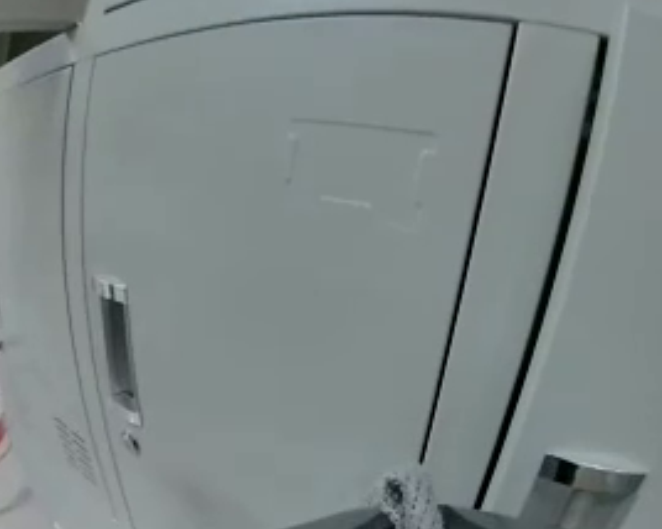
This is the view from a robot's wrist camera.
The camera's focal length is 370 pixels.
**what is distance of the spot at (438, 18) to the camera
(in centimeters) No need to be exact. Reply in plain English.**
The camera is 13cm from the spot at (438, 18).

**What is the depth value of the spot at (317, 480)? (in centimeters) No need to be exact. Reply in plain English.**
Around 19cm.

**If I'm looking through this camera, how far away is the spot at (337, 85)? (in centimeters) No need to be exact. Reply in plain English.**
Approximately 15cm.

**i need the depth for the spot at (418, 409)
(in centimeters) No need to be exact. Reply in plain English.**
Estimated at 15cm.

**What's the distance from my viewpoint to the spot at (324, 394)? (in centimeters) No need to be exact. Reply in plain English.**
It's roughly 18cm from the lens.

